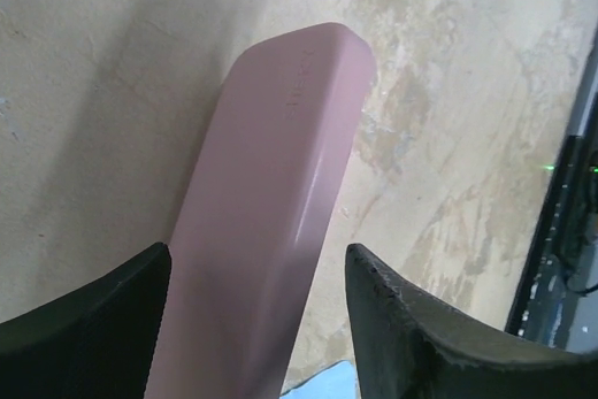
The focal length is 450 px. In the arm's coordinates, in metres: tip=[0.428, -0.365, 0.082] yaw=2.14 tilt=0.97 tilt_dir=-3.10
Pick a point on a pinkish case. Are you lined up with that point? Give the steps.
Pinkish case: at (252, 222)
Going straight down, the gripper lands at: (258, 255)
Error right in the image: about -0.006 m
Error up in the image: about 0.012 m
Image right, in the arm's axes = (cos(yaw), sin(yaw)) = (cos(2.14), sin(2.14)) = (-0.539, 0.842)
Image up, in the arm's axes = (-sin(yaw), cos(yaw)) = (-0.842, -0.539)
Move = error right * image right + error up * image up = -0.006 * (-0.539, 0.842) + 0.012 * (-0.842, -0.539) = (-0.007, -0.012) m
Target = tip + move = (0.428, -0.365) + (-0.007, -0.012) = (0.421, -0.377) m
Distance to move = sqrt((-0.007)^2 + (-0.012)^2) = 0.014 m
Lined up (within 0.02 m)? 0.014 < 0.02, so yes
